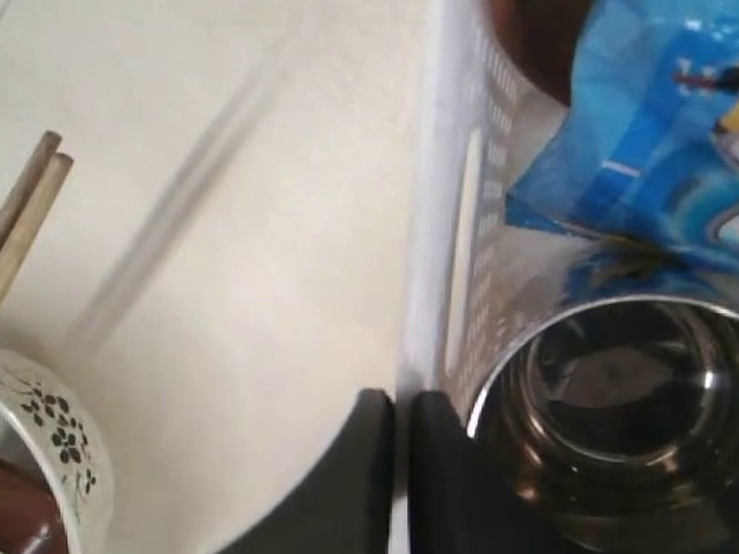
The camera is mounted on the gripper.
> Of the point at (271, 128) and the point at (193, 532), which is a longer way from the camera?
Looks like the point at (193, 532).
> Of the point at (589, 457) and the point at (130, 52), which is a longer way from the camera?
Looks like the point at (130, 52).
> Of the point at (40, 433) and the point at (36, 162), which is a longer way from the camera?
Looks like the point at (40, 433).
